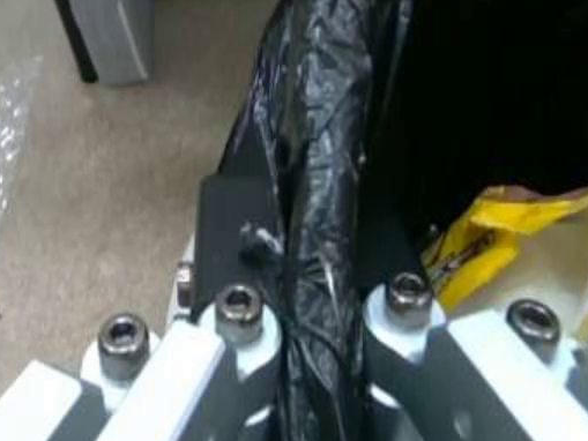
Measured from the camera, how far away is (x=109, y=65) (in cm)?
53.0

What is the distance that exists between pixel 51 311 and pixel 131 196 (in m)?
0.105

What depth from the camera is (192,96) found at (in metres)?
0.562

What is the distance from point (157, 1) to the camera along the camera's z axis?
61.9 centimetres

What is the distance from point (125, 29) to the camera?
1.655 ft

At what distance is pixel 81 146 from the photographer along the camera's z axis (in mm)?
534

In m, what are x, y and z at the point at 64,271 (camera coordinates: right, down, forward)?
(-0.202, 0.035, 0.476)

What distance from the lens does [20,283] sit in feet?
1.542

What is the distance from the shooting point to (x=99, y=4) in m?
0.480

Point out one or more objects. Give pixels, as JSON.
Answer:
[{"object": "yellow wrapper", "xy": [545, 247]}]

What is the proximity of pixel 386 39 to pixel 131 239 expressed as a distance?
40.2 cm

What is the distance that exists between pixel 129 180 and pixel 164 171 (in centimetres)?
3.3

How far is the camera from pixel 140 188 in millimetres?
514

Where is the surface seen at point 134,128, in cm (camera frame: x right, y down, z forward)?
(-15.9, -6.8, 54.3)
